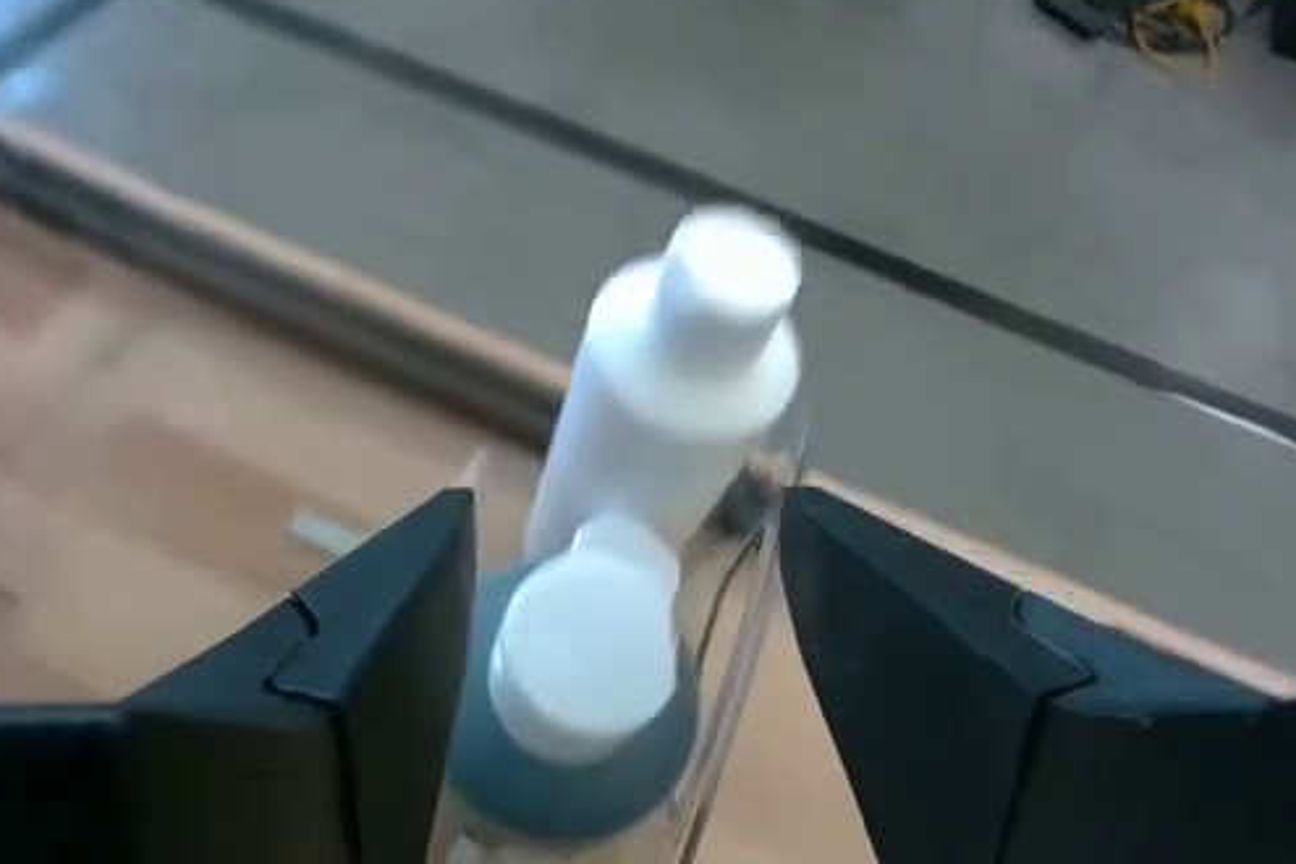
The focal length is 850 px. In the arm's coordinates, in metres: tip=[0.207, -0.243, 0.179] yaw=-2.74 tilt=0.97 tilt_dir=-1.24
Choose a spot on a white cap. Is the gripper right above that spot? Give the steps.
White cap: at (572, 692)
Going straight down, the gripper lands at: (535, 792)
Gap right in the picture ≈ -0.005 m (measured parallel to the ground, though from here the point appears right of the landing spot)
Gap up in the picture ≈ -0.010 m (measured parallel to the ground, though from here the point appears above the landing spot)
Picture right, in the arm's axes = (cos(yaw), sin(yaw)) = (cos(-2.74), sin(-2.74)) = (-0.920, -0.391)
Picture up, in the arm's axes = (-sin(yaw), cos(yaw)) = (0.391, -0.920)
Move = gap right × picture right + gap up × picture up = -0.005 × (-0.920, -0.391) + (-0.010) × (0.391, -0.920) = (0.001, 0.011) m
Goal = tip + move = (0.207, -0.243) + (0.001, 0.011) = (0.208, -0.232) m
Distance to move = √(0.001² + 0.011²) = 0.011 m
Lined up (within 0.02 m)? 0.011 < 0.02, so yes
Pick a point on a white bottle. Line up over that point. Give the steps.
White bottle: at (663, 407)
Going straight down, the gripper lands at: (535, 792)
Gap right in the picture ≈ 0.016 m
Gap up in the picture ≈ 0.052 m
Picture right, in the arm's axes = (cos(yaw), sin(yaw)) = (cos(-2.74), sin(-2.74)) = (-0.920, -0.391)
Picture up, in the arm's axes = (-sin(yaw), cos(yaw)) = (0.391, -0.920)
Move = gap right × picture right + gap up × picture up = 0.016 × (-0.920, -0.391) + 0.052 × (0.391, -0.920) = (0.006, -0.054) m
Goal = tip + move = (0.207, -0.243) + (0.006, -0.054) = (0.213, -0.297) m
Distance to move = √(0.006² + (-0.054)²) = 0.054 m
Already lined up (within 0.02 m)? 0.054 ≥ 0.02, so no
